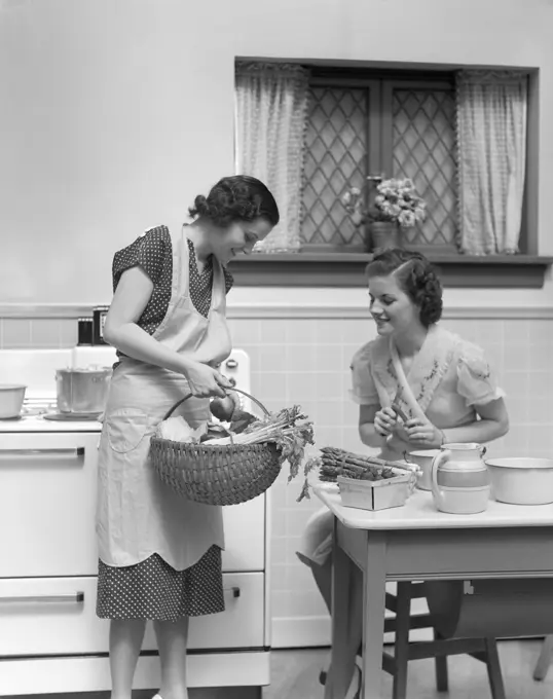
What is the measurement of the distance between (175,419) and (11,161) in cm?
175

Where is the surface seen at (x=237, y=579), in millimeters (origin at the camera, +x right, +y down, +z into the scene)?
(-122, 724, 2678)

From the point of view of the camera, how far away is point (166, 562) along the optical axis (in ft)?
7.32

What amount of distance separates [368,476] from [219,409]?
529 millimetres

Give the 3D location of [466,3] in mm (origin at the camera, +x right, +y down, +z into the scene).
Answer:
(799, -1458, 3580)

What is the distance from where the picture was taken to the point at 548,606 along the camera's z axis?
6.86ft

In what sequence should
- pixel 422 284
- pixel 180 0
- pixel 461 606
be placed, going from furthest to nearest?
1. pixel 180 0
2. pixel 422 284
3. pixel 461 606

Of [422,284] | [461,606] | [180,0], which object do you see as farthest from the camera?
[180,0]

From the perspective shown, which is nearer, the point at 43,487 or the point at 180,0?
the point at 43,487

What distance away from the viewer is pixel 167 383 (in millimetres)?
2229

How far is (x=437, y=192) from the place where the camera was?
3.78 metres

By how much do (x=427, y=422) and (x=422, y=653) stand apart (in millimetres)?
707

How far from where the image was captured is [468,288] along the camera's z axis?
144 inches

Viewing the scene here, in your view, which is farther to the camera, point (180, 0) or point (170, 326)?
point (180, 0)

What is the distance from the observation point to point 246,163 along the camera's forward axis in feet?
11.8

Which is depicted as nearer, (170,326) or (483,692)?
(170,326)

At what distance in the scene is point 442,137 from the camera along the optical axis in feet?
12.3

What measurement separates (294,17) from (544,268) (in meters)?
1.50

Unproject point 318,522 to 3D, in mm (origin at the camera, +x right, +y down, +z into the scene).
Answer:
(123, 513, 2518)

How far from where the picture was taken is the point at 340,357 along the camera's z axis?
11.7 ft

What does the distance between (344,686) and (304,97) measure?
240 cm

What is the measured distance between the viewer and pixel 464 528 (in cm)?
186

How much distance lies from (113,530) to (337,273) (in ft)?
5.66
